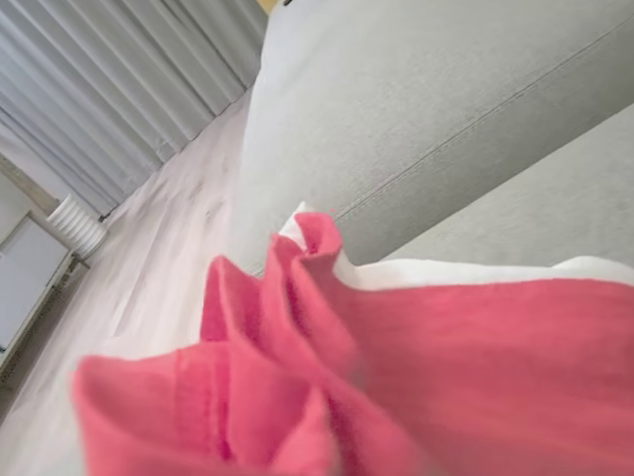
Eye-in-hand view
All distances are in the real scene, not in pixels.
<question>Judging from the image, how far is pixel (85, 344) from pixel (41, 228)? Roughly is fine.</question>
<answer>1.2 meters</answer>
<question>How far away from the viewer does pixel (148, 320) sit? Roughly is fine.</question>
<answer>1.7 meters</answer>
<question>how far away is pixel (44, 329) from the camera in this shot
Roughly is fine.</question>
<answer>2.7 meters</answer>
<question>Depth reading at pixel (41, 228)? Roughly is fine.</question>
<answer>2.9 meters</answer>
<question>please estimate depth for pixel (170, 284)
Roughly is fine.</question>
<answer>1.8 meters</answer>
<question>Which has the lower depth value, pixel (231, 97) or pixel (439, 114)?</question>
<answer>Pixel (439, 114)</answer>
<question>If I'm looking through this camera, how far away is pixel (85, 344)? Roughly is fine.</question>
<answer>2.0 meters</answer>
